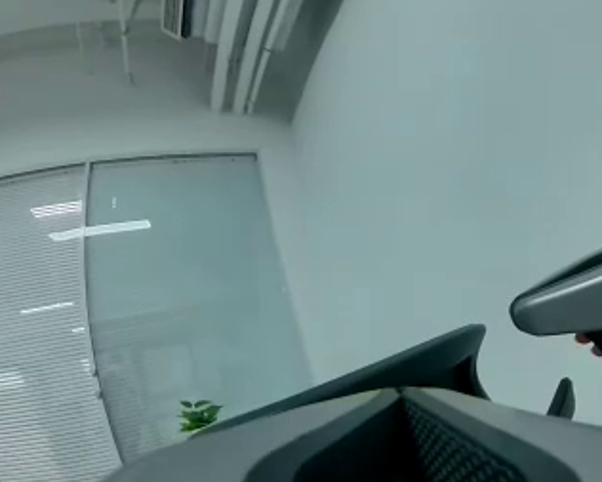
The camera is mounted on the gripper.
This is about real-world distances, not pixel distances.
what is distance between the spot at <275, 239> and the spot at <208, 273>
Answer:
Estimated: 0.55 m.
what is distance between the spot at <378, 96> and the spot at <130, 282>
Answer:
Estimated: 1.86 m.
what is distance between the spot at <269, 197> and the spot at <376, 221>
Answer:
Estimated: 1.15 m.
Camera-to-spot at <269, 197> range?
Answer:
It's about 2.37 m away.
What's farther from the viewpoint: the spot at <275, 239> or the spot at <376, 221>?
Answer:
the spot at <275, 239>
